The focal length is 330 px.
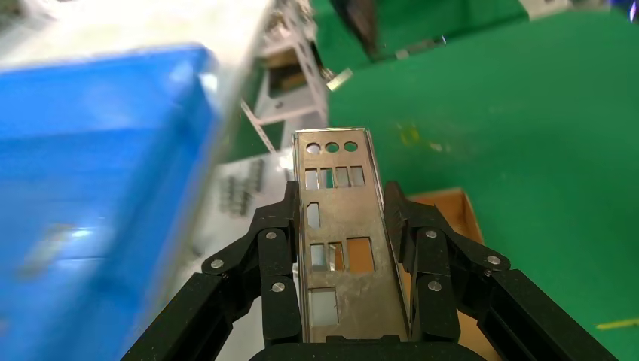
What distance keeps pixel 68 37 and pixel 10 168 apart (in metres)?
0.33

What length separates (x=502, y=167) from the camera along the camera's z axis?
0.50m

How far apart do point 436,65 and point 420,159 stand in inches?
10.97

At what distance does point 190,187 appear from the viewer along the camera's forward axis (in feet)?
0.75

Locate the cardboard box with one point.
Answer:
(453, 214)

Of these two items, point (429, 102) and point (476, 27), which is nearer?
point (429, 102)

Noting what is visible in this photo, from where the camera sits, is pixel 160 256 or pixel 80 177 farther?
pixel 80 177

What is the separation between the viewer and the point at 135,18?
526mm

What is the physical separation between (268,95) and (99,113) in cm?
151.7

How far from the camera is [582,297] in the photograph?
362 millimetres

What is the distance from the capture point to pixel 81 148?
0.969 feet

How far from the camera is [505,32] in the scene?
71.3cm

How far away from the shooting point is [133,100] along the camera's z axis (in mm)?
300

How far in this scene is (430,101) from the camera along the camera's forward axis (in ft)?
2.11

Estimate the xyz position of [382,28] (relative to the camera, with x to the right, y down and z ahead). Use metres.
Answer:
(0.231, -0.583, 1.212)

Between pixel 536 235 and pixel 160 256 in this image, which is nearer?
pixel 160 256

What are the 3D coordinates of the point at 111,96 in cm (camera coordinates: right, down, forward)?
(-19.4, -8.2, 30.1)

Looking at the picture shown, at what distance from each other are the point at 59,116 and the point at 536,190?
58.0 cm
